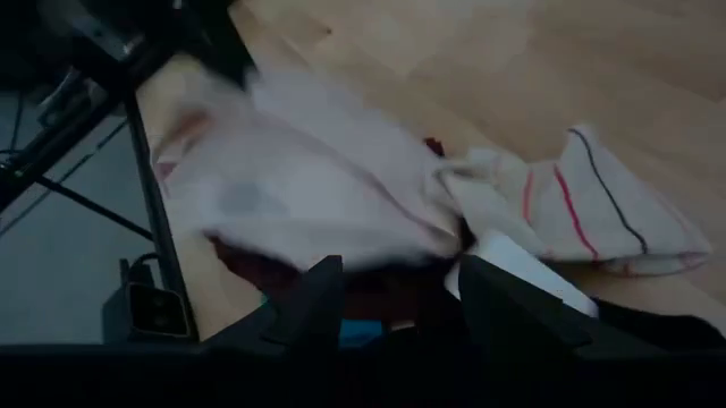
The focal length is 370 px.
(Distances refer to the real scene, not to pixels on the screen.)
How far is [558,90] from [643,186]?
8.6 centimetres

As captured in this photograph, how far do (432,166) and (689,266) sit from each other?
127mm

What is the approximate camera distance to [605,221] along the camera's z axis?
178mm

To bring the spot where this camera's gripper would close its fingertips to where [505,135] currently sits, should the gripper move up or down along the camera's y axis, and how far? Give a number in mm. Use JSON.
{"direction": "up", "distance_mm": 64}

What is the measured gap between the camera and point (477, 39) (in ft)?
0.948

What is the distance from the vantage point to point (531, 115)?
23.8 cm

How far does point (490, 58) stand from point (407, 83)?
6.6 centimetres

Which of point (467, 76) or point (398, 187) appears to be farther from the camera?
point (467, 76)

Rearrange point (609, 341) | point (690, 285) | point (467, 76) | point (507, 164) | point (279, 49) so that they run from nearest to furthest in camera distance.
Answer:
point (609, 341)
point (690, 285)
point (507, 164)
point (467, 76)
point (279, 49)

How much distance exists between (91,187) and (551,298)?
562mm

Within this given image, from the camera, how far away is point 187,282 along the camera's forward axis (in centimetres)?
31.1

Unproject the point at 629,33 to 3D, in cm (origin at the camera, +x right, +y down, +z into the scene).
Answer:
(17.0, -11.0, 23.3)

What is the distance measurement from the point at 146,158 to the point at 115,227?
9.1 centimetres

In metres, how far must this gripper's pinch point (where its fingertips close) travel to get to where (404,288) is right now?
0.095

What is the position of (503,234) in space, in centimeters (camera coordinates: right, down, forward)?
(6.7, 1.4, 17.7)

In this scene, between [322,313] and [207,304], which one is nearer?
[322,313]

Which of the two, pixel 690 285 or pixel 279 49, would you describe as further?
pixel 279 49

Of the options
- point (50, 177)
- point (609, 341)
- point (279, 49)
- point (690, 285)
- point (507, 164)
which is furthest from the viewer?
point (50, 177)

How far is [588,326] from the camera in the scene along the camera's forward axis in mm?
63

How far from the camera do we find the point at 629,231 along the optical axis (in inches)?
6.79

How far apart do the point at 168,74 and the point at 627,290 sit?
1.921 feet

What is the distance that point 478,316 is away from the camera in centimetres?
8.9

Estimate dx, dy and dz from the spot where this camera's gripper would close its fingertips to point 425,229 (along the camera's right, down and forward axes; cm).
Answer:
(2.1, -0.6, 7.9)

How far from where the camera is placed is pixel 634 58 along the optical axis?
225 mm

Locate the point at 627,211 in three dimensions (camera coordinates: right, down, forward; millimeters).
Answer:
(127, 3, 176)

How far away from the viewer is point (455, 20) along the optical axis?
12.18 inches

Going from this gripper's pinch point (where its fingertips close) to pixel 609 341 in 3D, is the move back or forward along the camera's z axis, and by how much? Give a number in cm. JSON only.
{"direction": "back", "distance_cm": 5.1}
